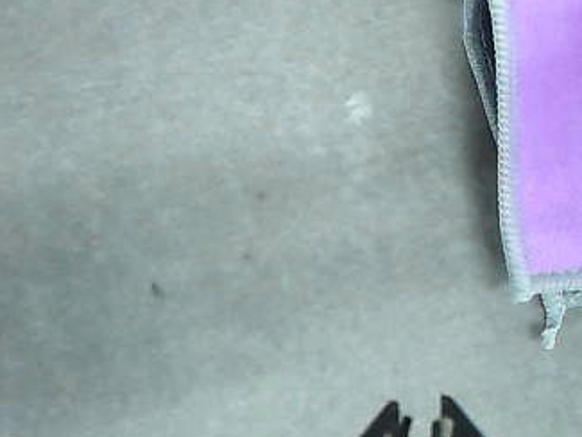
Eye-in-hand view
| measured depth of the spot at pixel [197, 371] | 0.25 metres |
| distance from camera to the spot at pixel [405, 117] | 0.27 metres |
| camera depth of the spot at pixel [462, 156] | 0.27 metres |
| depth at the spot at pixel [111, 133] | 0.27 metres |
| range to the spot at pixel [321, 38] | 0.27 metres |
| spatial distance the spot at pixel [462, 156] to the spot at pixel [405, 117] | 0.02 metres |
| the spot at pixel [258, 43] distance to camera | 0.27 metres |
